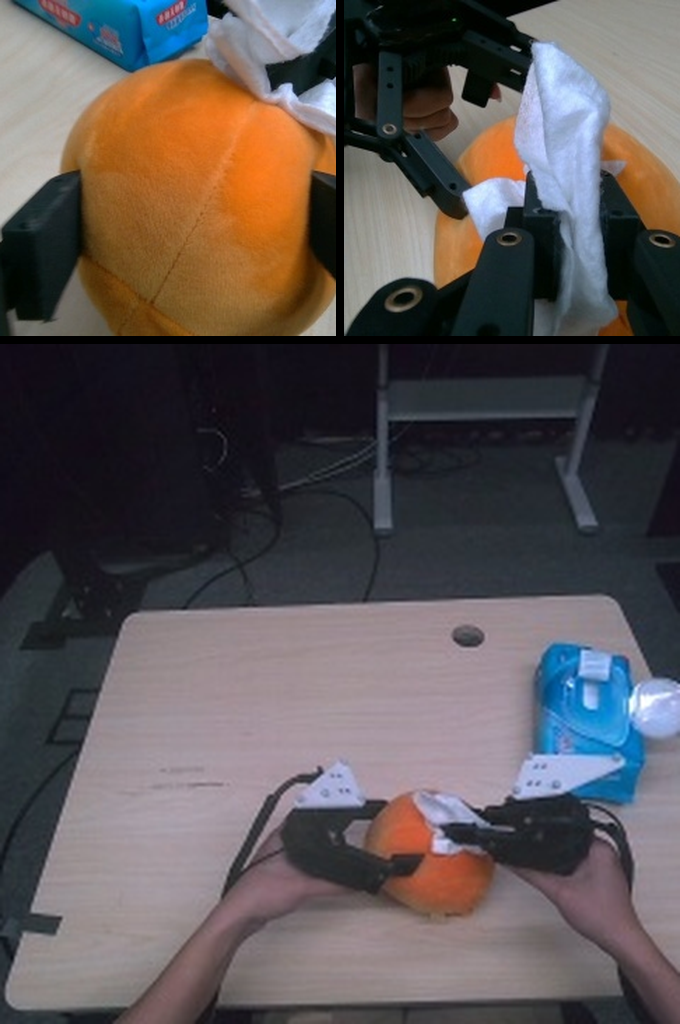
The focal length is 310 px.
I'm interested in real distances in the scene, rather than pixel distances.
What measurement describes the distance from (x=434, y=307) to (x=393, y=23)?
0.154 metres

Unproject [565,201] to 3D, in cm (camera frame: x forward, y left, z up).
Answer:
(7.9, -1.4, -0.9)

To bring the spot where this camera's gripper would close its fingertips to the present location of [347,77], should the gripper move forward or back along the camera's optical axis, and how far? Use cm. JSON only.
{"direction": "forward", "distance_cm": 3.7}

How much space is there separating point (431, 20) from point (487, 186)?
0.400 feet

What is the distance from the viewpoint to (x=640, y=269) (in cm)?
6.4

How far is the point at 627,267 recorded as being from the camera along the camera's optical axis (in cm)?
7.3

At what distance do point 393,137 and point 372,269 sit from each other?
0.450 feet

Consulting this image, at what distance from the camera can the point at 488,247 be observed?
67 mm

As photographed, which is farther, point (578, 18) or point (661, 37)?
point (578, 18)

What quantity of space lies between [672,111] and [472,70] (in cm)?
20.4

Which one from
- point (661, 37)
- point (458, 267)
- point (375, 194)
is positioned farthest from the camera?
point (661, 37)

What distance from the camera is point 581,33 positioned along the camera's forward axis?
43.6cm

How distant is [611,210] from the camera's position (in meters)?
0.075

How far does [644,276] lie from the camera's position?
6.1 cm

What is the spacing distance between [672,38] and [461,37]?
12.77 inches

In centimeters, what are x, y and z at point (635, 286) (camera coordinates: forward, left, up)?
(6.7, -2.8, -2.7)

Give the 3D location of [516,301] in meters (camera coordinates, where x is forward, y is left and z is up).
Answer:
(0.051, -0.001, -0.022)

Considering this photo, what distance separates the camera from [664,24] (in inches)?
16.07

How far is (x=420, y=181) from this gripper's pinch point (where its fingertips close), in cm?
6.3

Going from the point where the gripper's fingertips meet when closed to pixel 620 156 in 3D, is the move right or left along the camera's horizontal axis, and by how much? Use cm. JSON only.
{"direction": "right", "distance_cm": 2.4}

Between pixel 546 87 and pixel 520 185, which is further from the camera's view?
pixel 520 185

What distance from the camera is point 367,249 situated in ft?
0.799

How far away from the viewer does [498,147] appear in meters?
0.127

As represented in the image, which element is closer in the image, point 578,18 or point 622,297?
point 622,297

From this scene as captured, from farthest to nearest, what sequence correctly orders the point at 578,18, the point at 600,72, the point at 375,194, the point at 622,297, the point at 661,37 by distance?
the point at 578,18
the point at 661,37
the point at 600,72
the point at 375,194
the point at 622,297

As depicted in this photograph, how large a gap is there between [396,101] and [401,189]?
15.2 cm

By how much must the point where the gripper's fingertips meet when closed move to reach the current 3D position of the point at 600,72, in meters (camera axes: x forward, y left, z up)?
(0.243, -0.088, 0.121)
